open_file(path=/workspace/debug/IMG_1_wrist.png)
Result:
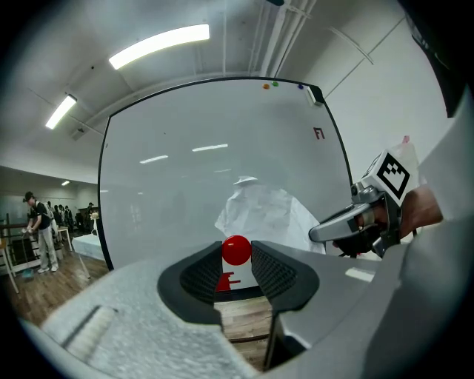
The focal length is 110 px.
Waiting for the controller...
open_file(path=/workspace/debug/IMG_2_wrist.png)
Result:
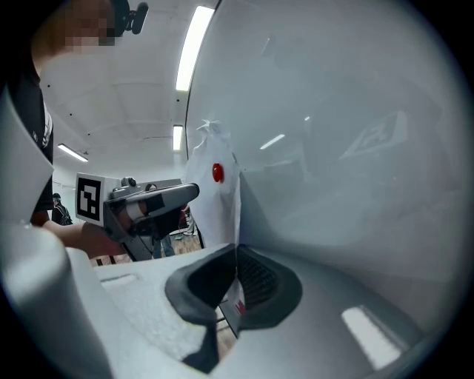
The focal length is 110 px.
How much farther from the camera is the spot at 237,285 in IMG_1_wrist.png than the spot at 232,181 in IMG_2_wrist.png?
19.6 cm.

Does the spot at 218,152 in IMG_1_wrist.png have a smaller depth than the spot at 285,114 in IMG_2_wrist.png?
No.

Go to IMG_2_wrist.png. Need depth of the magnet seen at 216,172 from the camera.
About 16.7 cm.

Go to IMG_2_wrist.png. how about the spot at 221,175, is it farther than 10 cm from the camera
Yes.

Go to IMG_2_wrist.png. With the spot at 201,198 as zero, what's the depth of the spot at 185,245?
About 256.1 cm.

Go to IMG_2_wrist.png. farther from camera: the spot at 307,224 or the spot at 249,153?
The spot at 249,153.

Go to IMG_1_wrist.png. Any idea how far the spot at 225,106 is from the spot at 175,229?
About 49.9 cm.

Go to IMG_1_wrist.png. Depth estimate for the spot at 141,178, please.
About 35.0 cm.

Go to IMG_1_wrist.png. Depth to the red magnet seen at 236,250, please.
About 10.6 cm.

